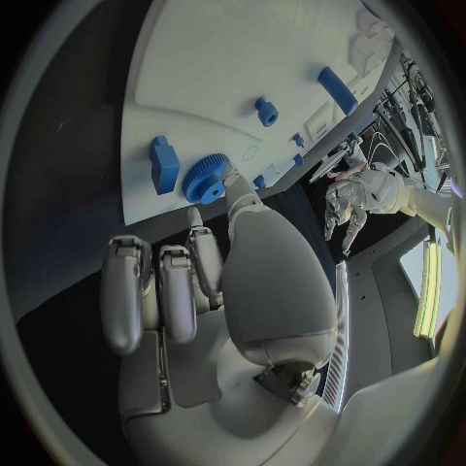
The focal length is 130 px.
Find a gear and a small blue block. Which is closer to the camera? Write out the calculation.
Gear: at (205, 178), depth ~ 12.7 cm
Small blue block: at (163, 162), depth ~ 6.5 cm
Depths: 6.5 < 12.7
Answer: small blue block
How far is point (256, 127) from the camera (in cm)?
10.7
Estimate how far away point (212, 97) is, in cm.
6.1
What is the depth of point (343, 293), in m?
1.59
